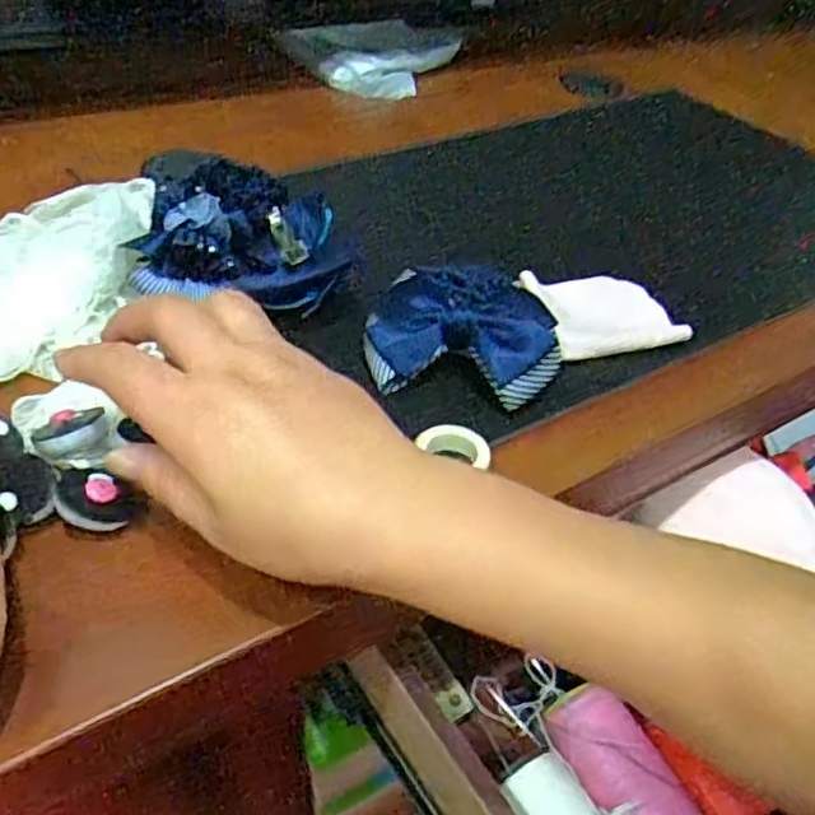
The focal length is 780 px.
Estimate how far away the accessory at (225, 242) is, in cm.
46.9
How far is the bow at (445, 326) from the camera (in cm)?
43.0
